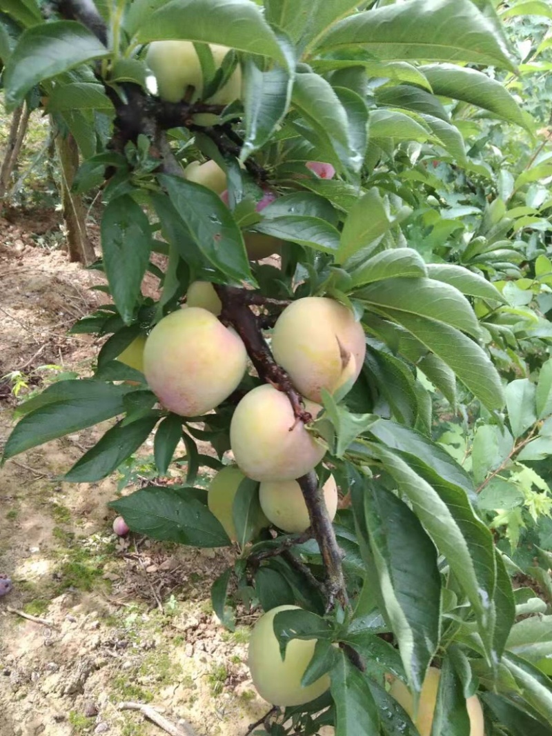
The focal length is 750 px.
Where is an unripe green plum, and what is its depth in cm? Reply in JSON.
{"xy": [193, 361], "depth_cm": 37.0}
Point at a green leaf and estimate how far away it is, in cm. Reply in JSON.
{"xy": [450, 533], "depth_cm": 33.3}
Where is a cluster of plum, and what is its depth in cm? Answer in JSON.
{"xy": [263, 412], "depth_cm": 37.0}
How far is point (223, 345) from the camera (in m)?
0.38
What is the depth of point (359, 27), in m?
0.36
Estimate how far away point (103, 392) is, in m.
0.48
